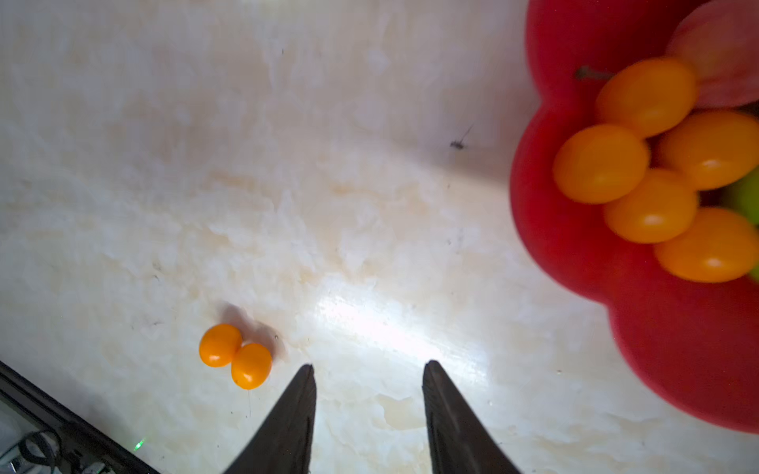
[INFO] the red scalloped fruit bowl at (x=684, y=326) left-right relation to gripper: Right.
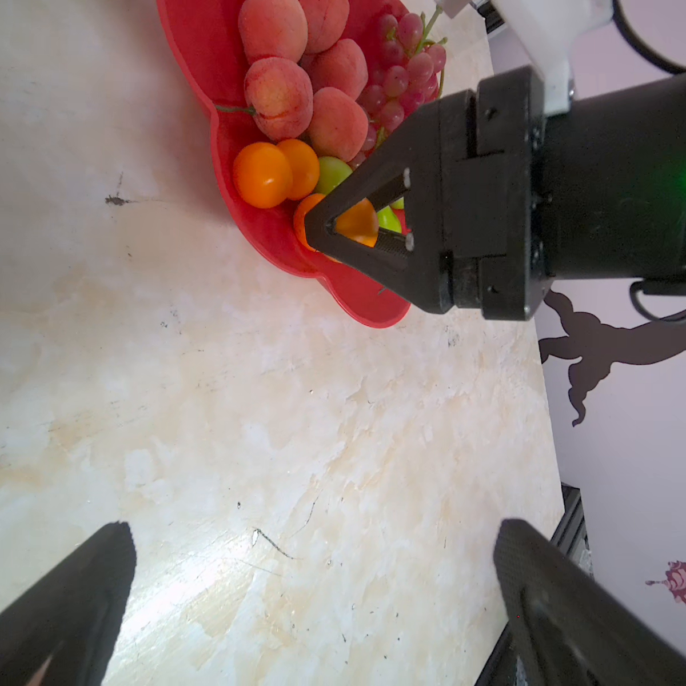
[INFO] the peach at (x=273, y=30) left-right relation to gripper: Left.
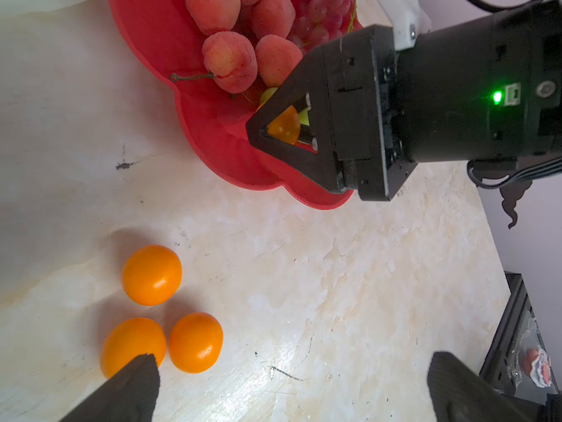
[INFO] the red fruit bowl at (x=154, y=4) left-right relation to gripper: Left.
